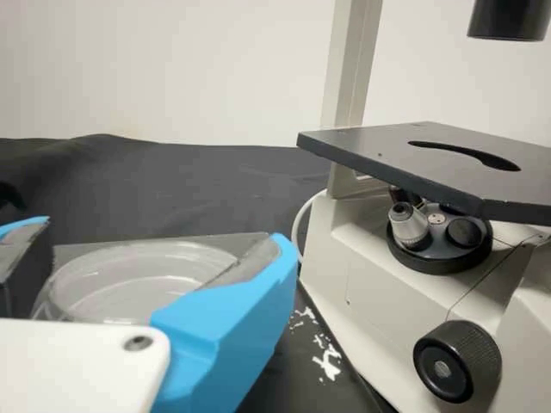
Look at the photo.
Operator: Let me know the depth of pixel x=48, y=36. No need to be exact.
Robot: Pixel x=48, y=36 has a depth from the camera of 33 inches.
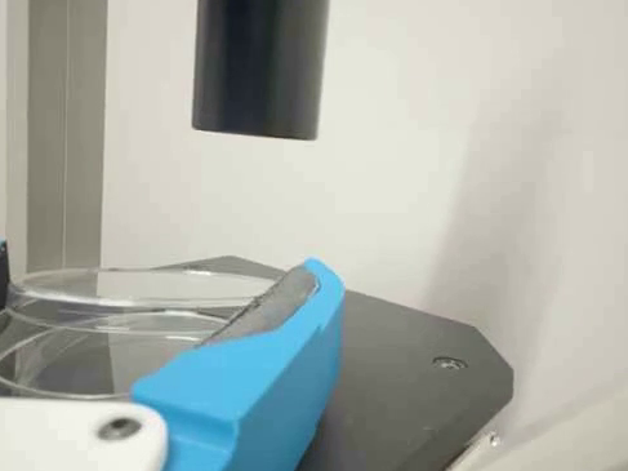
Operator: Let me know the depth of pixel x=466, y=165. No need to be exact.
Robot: Pixel x=466, y=165 has a depth from the camera of 15 inches.
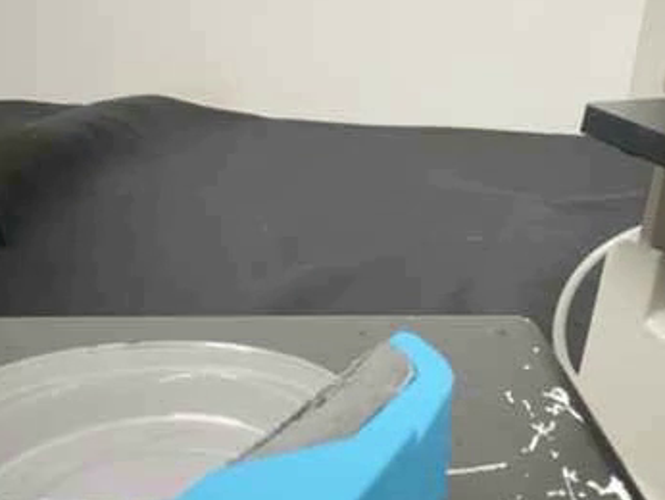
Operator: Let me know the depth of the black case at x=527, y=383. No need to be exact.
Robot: The black case at x=527, y=383 has a depth from the camera of 9 inches.
